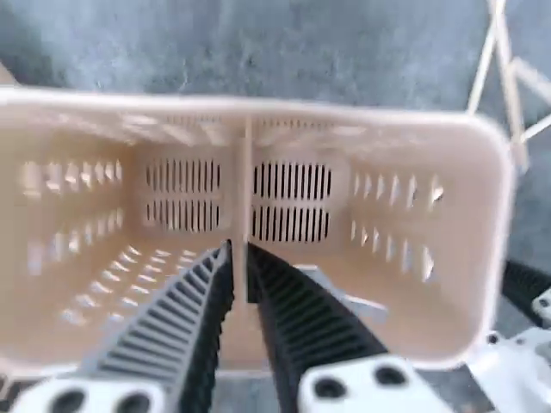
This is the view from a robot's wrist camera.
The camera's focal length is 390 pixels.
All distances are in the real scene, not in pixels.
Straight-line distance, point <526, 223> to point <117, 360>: 27 cm.
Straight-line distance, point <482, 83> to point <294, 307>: 22 cm.
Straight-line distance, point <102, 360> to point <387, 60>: 22 cm.
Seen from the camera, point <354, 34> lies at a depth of 23 cm.
